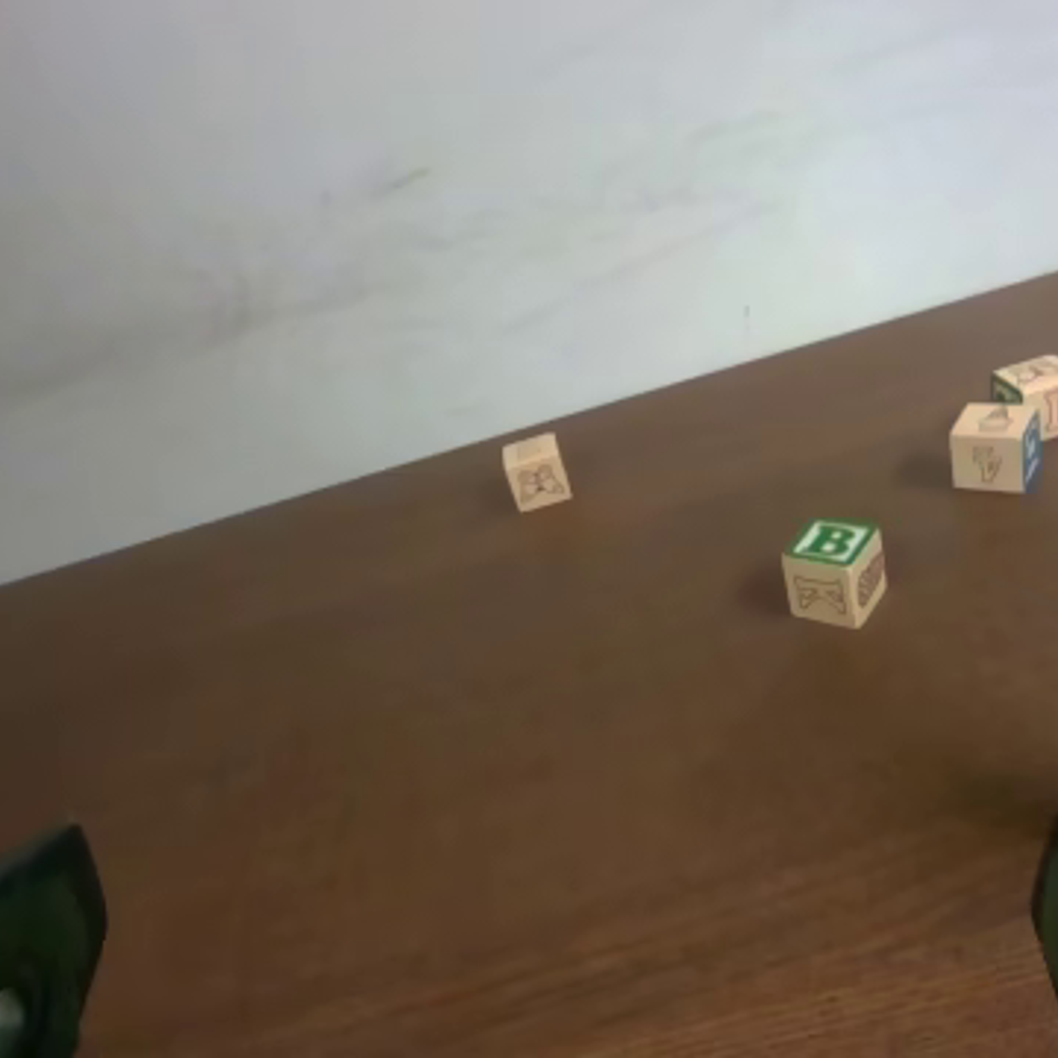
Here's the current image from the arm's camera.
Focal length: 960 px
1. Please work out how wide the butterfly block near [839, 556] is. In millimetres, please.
I'd say 39 millimetres.
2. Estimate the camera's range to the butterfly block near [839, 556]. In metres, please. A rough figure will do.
Estimated at 0.37 metres.
